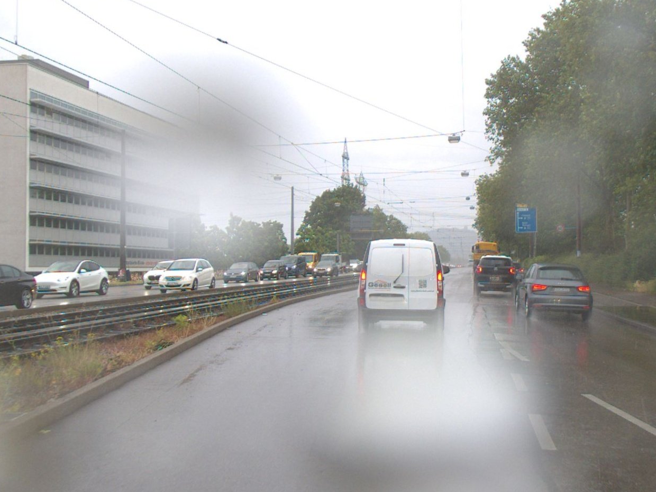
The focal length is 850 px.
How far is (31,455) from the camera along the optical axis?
661 centimetres

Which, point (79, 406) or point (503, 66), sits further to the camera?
point (503, 66)

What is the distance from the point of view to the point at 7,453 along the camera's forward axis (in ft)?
21.4

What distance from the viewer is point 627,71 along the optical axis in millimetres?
31622

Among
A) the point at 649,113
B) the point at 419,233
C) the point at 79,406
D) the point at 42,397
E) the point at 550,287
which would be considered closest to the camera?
the point at 79,406

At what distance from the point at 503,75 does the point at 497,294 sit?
2518 cm

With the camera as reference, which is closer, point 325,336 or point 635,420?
point 635,420

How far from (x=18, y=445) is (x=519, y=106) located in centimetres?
4967

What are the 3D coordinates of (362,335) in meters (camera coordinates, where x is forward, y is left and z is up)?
(15.84, -0.63, -1.59)

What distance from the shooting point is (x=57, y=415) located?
758 centimetres

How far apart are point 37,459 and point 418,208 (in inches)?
419

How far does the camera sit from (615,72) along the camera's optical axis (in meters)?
31.9

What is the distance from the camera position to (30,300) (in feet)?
92.8

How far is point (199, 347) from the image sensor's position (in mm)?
13979

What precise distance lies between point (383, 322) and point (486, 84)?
43429mm

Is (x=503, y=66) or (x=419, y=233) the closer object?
(x=419, y=233)

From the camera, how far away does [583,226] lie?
70127mm

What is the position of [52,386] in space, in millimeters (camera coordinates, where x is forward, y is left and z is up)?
(10715, 3377, -1648)

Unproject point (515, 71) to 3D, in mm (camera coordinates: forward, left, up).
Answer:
(54216, -11991, 10653)

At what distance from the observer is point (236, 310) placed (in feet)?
69.0

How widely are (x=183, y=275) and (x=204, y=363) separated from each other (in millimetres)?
31637

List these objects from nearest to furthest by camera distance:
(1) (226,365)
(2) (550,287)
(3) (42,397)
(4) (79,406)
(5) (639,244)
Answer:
(4) (79,406) < (3) (42,397) < (1) (226,365) < (2) (550,287) < (5) (639,244)

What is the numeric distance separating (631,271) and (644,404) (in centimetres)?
3457
